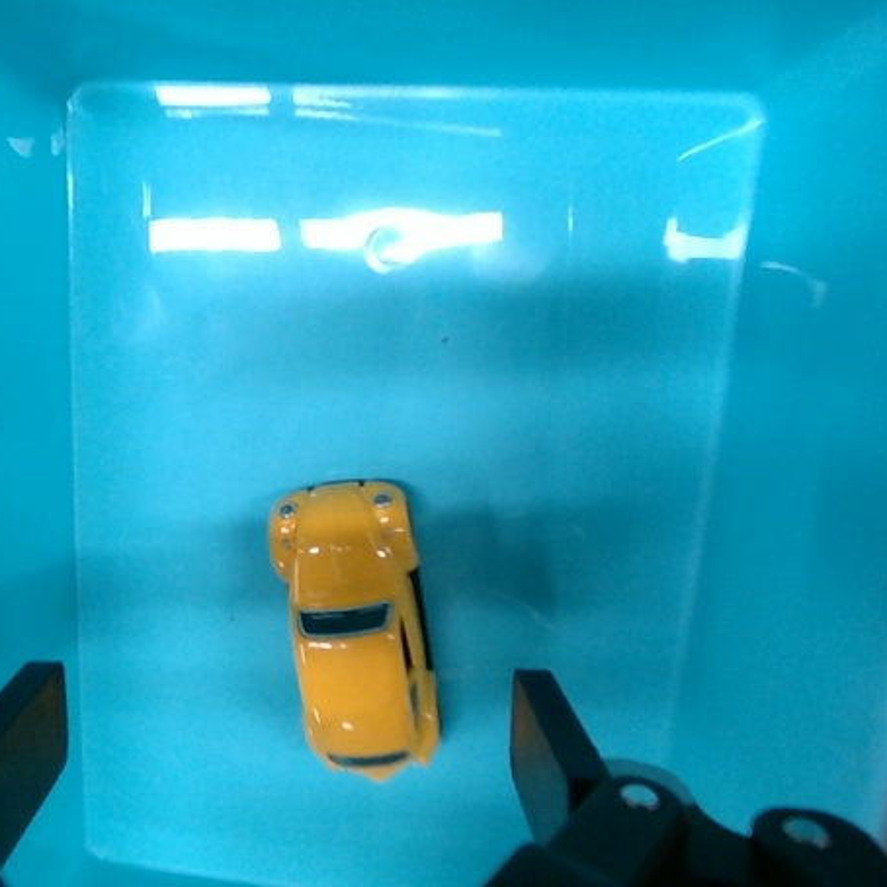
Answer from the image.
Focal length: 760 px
Prompt: From the wrist camera, does the car show up left or right of the gripper? Tell me briefly.
Response: My answer: right.

Prompt: How far in the gripper's pointing direction does the car lie beyond the fingertips? Round it. Tell me briefly.
Response: Looks like 7 centimeters.

